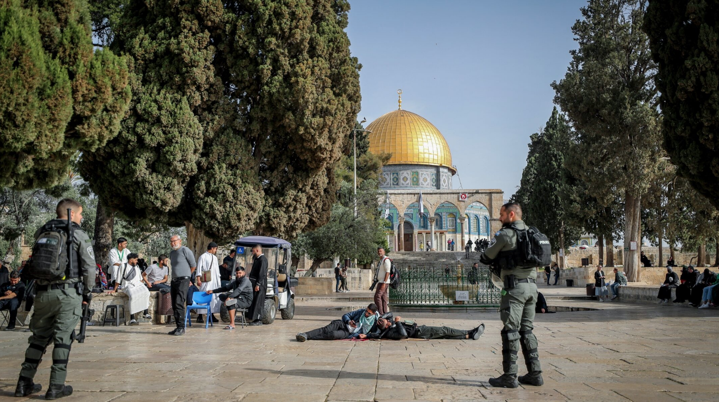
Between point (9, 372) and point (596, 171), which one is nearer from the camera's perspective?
point (9, 372)

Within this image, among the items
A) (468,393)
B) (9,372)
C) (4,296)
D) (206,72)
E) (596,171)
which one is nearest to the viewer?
(468,393)

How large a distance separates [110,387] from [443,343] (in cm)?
415

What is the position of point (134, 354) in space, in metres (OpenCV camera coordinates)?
(-2.34, 1.60, 6.02)

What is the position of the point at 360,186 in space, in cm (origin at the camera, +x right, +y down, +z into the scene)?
(3, -68, 2695)

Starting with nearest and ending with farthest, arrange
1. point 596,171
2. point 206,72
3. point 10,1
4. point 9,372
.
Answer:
point 9,372
point 10,1
point 206,72
point 596,171

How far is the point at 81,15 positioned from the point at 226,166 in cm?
469

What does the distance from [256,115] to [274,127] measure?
0.54m

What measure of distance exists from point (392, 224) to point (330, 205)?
34.6 meters

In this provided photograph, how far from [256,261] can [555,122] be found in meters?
28.4

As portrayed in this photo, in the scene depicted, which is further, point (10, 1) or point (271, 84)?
point (271, 84)

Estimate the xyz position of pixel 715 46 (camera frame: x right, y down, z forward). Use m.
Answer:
(6.59, -2.86, 10.72)

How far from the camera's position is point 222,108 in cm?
1254

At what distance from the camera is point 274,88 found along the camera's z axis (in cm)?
1244

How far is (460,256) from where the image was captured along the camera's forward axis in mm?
38219

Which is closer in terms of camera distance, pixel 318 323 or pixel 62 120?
pixel 62 120

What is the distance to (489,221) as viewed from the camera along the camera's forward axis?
49219 mm

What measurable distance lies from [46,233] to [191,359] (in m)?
2.14

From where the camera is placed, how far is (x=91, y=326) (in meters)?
9.02

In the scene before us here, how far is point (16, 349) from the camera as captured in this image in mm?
6434

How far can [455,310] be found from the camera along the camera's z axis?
1356 cm

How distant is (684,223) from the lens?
2203 centimetres

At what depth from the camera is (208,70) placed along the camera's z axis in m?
12.3
